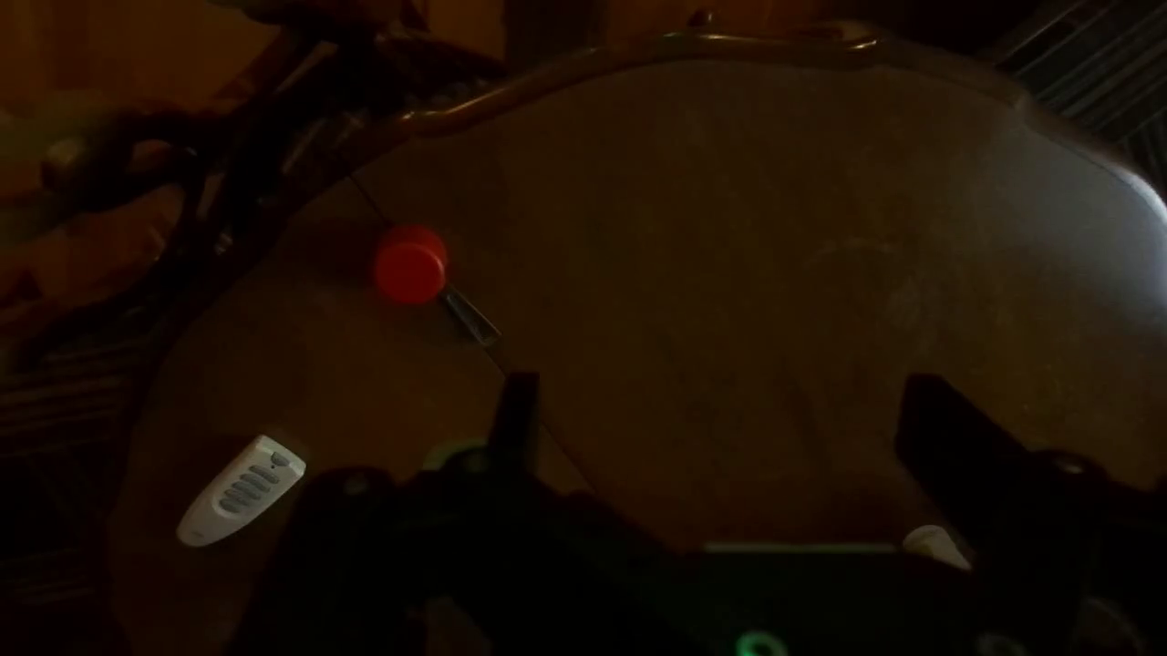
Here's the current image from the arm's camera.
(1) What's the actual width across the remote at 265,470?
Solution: 4.9 centimeters
